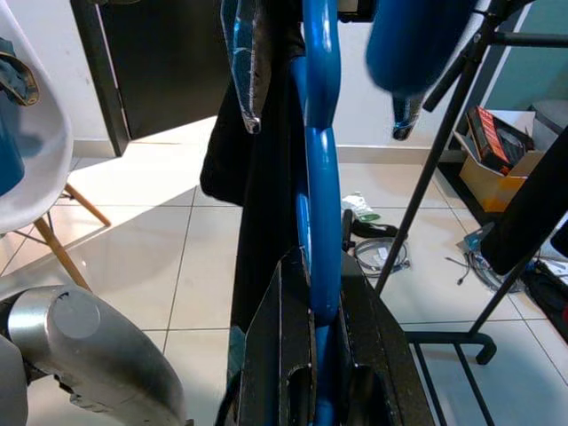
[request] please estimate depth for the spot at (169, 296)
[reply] 1140 millimetres
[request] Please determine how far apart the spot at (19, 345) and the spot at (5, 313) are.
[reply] 36 millimetres
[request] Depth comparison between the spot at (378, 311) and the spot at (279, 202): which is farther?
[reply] the spot at (279, 202)
